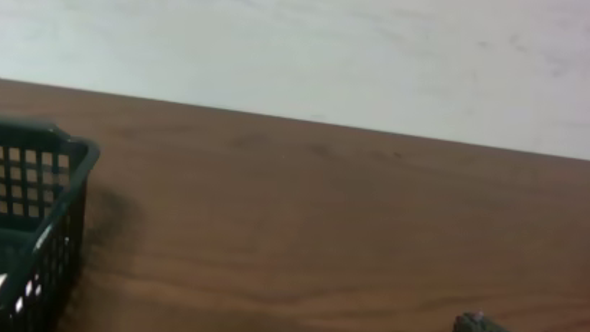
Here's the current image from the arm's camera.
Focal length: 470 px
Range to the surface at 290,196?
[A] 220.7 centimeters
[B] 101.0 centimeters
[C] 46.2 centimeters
[C]
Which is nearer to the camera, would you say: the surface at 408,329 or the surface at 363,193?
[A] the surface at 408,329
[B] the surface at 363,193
[A]
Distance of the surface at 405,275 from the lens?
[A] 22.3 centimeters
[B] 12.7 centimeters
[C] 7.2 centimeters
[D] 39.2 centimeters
[D]
